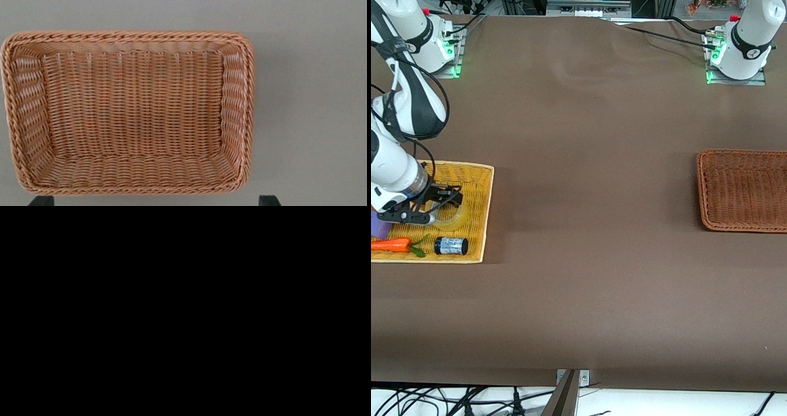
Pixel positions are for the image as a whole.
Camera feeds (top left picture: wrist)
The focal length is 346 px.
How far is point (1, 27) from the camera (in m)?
0.51
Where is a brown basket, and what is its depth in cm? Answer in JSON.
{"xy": [128, 111], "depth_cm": 54.2}
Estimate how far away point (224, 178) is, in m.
0.52
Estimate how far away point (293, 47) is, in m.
0.53
